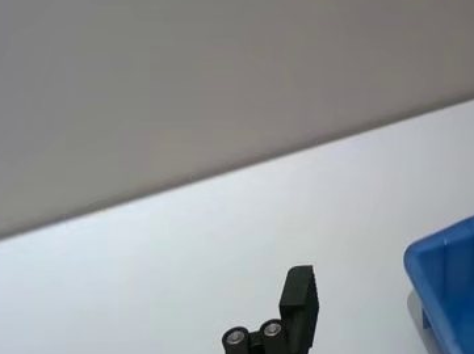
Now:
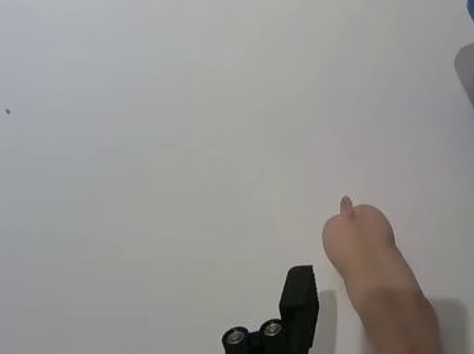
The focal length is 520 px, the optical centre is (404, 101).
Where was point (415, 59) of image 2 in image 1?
[377, 301]
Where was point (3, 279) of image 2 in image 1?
out of view
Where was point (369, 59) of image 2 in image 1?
[341, 303]
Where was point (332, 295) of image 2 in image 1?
out of view
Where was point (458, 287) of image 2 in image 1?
out of view
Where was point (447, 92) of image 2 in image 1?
[401, 328]
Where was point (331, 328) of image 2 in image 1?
out of view
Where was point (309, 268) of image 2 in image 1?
on the gripper
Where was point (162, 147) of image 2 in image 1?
out of view
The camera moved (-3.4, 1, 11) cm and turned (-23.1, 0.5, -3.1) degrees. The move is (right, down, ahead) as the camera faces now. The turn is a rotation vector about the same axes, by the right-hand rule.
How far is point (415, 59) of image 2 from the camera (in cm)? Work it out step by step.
Same point in image 1: (377, 301)
Lens distortion: small
Without the rotation = (377, 301) rotated by (23.1, -0.5, 3.1) degrees = (370, 81)
Shift in x = 370 − 415 = -45 px
Pixels from centre = 370 − 404 = -34 px
Depth = (focal length × move right − pixels from centre × move ahead) ÷ shift = (520 × (-3.4) − (-34) × 11) ÷ (-45) = (-1768 − (-374)) ÷ (-45) = -1394 ÷ (-45) = 31.0 cm
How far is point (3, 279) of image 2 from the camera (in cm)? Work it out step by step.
Same point in image 1: out of view, so can't triangulate
Depth by eye ≈ 24.2 cm
